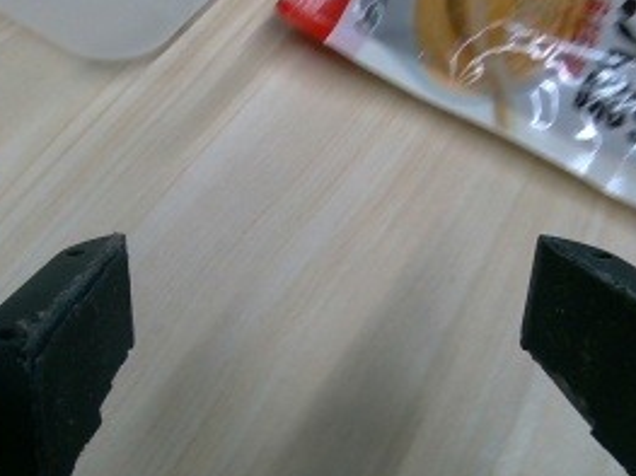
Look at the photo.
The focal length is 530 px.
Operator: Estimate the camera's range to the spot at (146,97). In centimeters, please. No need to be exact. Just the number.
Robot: 16
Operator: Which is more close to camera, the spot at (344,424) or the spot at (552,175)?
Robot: spot at (344,424)
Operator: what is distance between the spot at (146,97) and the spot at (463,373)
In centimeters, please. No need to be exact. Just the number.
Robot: 12
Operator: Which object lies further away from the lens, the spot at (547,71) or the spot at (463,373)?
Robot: spot at (547,71)
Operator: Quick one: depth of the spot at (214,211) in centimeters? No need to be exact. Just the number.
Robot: 14
